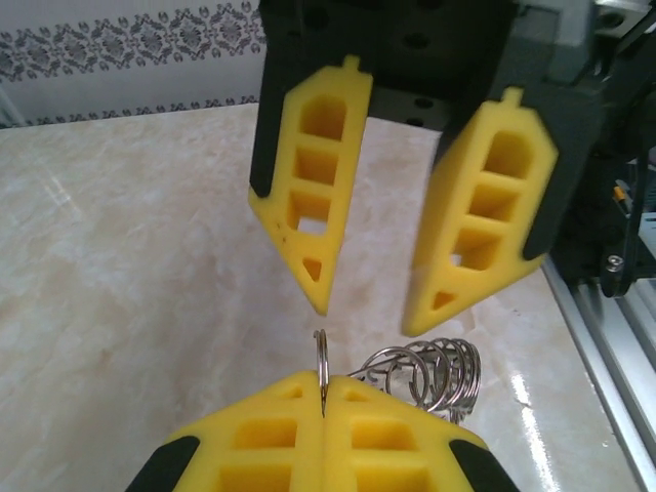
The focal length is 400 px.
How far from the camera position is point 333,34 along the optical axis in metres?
0.095

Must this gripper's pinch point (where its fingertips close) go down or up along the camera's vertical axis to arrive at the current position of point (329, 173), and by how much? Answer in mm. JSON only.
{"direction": "up", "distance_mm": 54}

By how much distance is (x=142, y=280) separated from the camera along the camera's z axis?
37.3 centimetres

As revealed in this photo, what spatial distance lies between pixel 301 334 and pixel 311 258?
0.222 meters

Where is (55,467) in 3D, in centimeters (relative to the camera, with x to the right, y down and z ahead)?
(-17.9, 14.8, 26.9)

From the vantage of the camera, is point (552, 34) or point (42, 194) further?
point (42, 194)

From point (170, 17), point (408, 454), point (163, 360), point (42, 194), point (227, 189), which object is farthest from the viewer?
point (170, 17)

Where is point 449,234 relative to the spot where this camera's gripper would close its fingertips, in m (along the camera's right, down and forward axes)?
(0.031, -0.038, 0.005)

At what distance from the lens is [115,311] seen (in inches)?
13.86

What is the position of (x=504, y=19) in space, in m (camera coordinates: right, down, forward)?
(0.042, -0.053, 0.092)

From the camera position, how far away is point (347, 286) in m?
0.342

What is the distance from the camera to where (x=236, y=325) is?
0.329 meters

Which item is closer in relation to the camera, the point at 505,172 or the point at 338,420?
the point at 338,420

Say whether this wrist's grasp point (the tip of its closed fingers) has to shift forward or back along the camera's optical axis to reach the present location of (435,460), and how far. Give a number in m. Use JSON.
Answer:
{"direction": "back", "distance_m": 0.035}

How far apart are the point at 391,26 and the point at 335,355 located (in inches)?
9.50

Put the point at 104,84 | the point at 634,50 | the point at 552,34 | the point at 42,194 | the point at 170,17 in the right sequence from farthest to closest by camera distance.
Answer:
the point at 104,84 > the point at 170,17 > the point at 42,194 > the point at 634,50 > the point at 552,34

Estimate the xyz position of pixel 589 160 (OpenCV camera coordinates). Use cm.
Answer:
(21.2, -7.0, 31.5)

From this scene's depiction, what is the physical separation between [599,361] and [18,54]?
2.676 feet

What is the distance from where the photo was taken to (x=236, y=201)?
432 millimetres

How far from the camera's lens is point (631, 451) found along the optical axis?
23.9cm

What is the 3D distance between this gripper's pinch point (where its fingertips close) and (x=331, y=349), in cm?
21.5

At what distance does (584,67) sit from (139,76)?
26.50 inches

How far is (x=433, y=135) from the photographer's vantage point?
1.542ft

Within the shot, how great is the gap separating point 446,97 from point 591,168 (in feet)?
0.852

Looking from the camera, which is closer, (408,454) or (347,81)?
(408,454)

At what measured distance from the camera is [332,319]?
1.057 ft

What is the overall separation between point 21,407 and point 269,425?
1.077ft
